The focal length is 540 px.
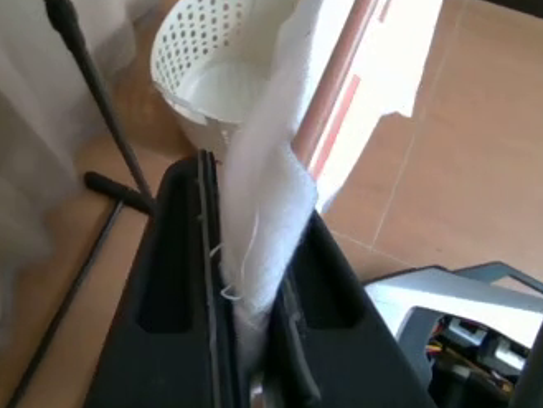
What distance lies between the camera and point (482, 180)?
57.21 inches

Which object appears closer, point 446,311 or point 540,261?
point 446,311

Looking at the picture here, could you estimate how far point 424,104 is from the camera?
1.504 meters

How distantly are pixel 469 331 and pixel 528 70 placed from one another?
31.49 inches

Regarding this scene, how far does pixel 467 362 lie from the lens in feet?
3.809

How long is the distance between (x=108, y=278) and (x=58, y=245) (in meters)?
0.162

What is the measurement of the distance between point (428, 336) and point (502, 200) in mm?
499

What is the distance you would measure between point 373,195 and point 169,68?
2.007 ft

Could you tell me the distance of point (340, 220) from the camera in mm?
1400

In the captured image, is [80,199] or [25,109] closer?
[25,109]

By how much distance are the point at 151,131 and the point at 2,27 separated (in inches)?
24.75

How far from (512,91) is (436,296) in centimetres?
73.2

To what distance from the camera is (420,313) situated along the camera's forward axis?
110.8 centimetres

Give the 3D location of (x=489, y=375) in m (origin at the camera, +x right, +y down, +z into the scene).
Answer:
(0.427, 0.343, 1.150)

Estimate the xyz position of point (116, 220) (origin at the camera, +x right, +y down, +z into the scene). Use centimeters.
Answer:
(-40.1, 4.3, 133.6)

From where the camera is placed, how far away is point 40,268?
1.289 m

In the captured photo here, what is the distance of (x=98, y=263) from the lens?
129.9 cm

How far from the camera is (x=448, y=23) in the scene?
1.598 m

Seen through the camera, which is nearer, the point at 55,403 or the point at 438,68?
the point at 55,403

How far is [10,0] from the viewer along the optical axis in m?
0.823

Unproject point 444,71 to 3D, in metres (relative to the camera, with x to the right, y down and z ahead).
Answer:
(0.468, -0.366, 1.558)
